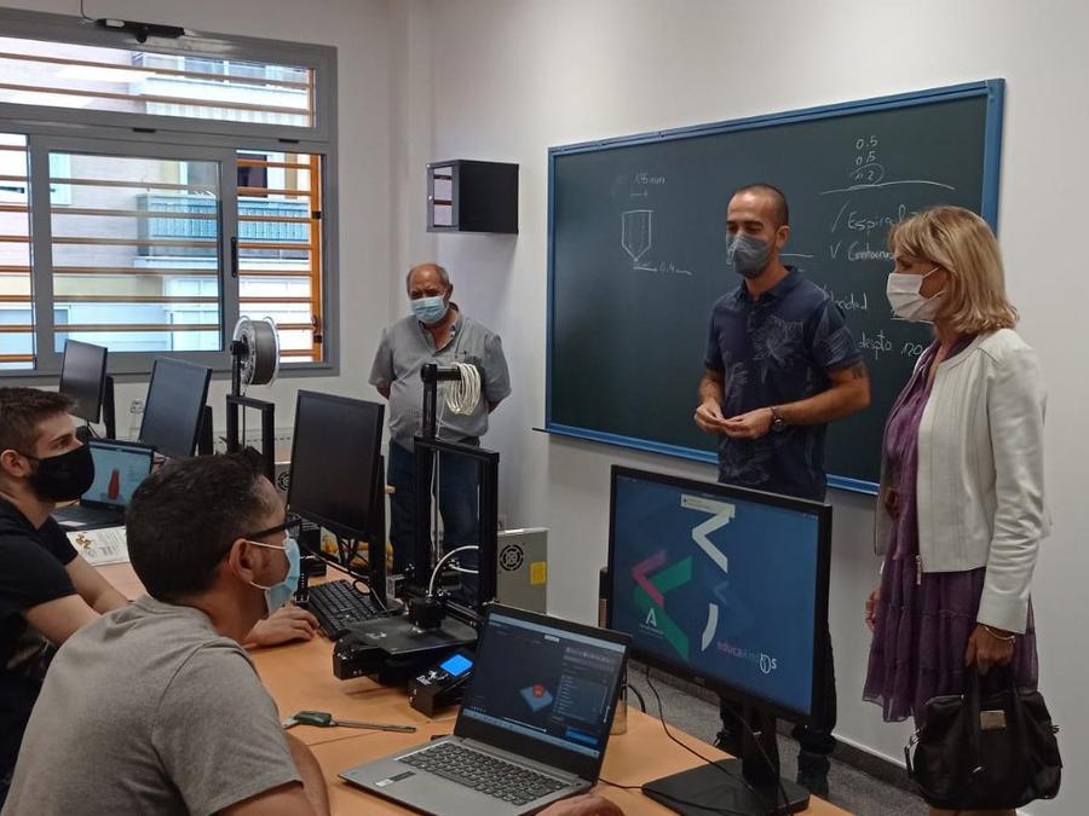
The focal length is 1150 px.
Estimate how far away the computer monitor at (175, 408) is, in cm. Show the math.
Endpoints: (185, 360), (166, 457)
Real size ≈ 34.2 cm
Size in the image = sqrt((185 - 166)^2 + (457 - 360)^2) = 99 px
Distance = focal length * real size / size in the image = 1150 * 34.2 / 99 = 397.3 cm
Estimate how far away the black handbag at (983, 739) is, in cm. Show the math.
Endpoints: (905, 750), (1059, 750)
Real size ≈ 27.8 cm
Size in the image = 1059 - 905 = 154 px
Distance = focal length * real size / size in the image = 1150 * 27.8 / 154 = 207.6 cm
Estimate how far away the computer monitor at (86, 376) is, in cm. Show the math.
Endpoints: (87, 342), (78, 417)
Real size ≈ 32.1 cm
Size in the image = sqrt((87 - 78)^2 + (417 - 342)^2) = 76 px
Distance = focal length * real size / size in the image = 1150 * 32.1 / 76 = 485.7 cm
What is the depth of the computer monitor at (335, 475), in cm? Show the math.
Endpoints: (337, 395), (337, 535)
Real size ≈ 33.9 cm
Size in the image = 535 - 395 = 140 px
Distance = focal length * real size / size in the image = 1150 * 33.9 / 140 = 278.5 cm
